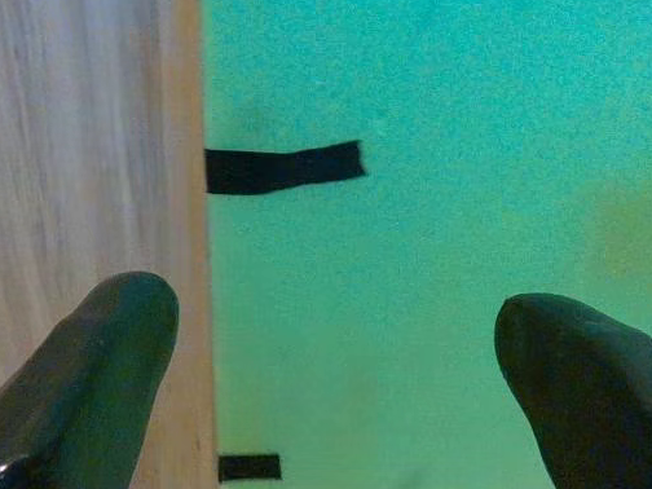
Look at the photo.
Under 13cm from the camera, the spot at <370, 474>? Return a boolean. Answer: false
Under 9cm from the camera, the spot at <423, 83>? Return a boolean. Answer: false
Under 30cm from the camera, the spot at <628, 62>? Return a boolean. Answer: true
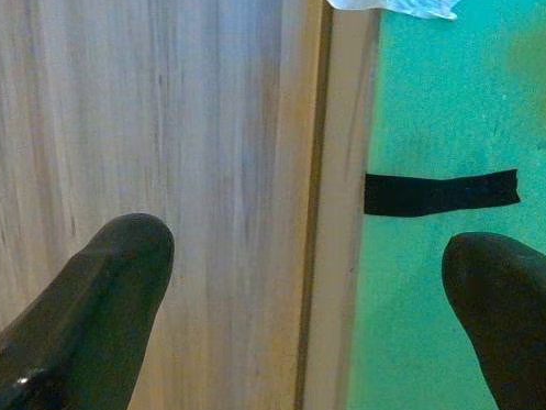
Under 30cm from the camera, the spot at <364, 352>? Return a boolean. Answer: true
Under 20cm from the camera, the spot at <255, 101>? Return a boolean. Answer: false
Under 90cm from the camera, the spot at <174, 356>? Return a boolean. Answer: true
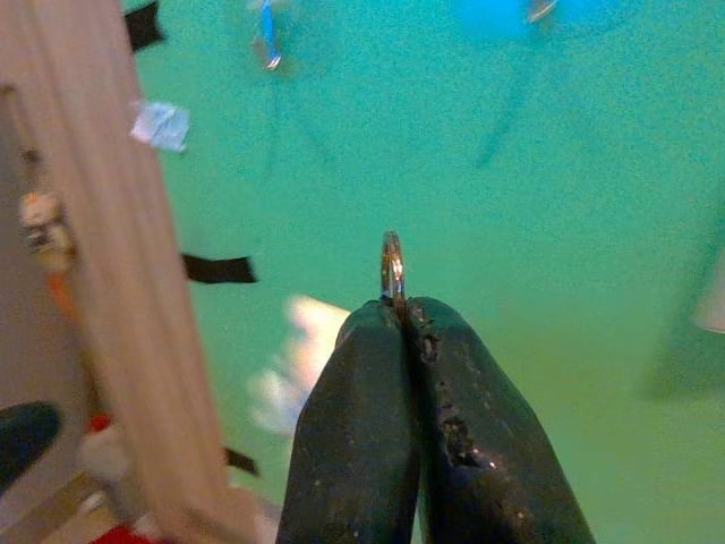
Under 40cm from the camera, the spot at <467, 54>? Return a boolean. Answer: true
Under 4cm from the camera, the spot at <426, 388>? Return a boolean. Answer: false
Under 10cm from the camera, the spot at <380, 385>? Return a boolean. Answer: true
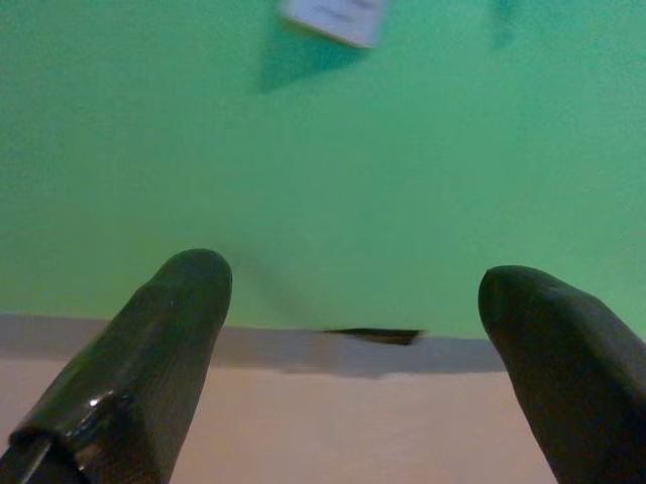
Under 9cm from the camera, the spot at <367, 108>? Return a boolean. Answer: false
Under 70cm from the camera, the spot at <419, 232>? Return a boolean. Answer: true
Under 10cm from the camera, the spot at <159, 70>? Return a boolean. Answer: false
